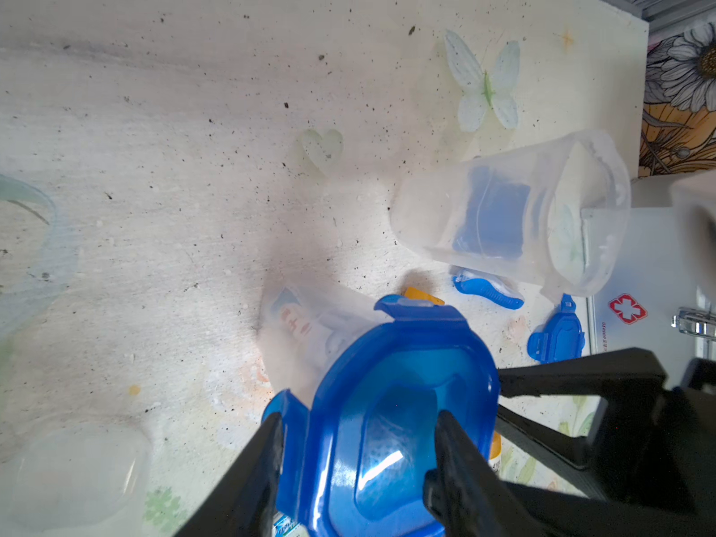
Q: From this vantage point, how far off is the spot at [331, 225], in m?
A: 0.240 m
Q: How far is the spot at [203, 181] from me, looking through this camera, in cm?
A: 19.6 cm
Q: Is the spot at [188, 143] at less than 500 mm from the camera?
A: yes
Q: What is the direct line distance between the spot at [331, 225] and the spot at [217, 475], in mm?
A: 192 mm
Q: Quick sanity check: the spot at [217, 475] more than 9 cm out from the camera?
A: yes
